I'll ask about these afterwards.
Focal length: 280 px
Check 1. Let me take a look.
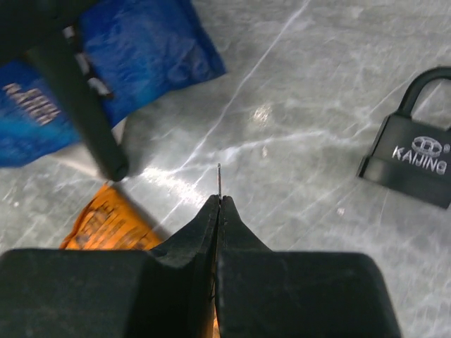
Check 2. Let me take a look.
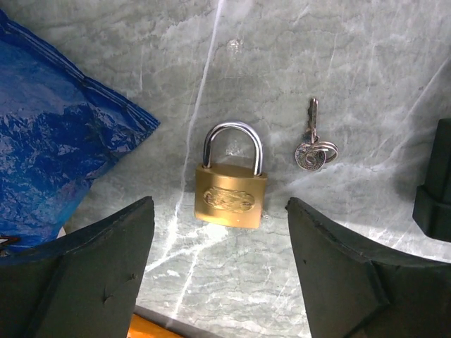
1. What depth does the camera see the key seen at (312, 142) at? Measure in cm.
Roughly 13.3 centimeters.
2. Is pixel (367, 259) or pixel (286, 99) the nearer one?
Pixel (367, 259).
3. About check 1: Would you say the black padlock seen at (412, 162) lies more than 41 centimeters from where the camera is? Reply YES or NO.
NO
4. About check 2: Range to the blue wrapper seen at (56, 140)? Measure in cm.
It's about 13.0 centimeters away.
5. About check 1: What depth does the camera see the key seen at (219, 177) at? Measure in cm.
Looks like 24.5 centimeters.
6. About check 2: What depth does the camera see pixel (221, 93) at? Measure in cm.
13.4 centimeters from the camera.
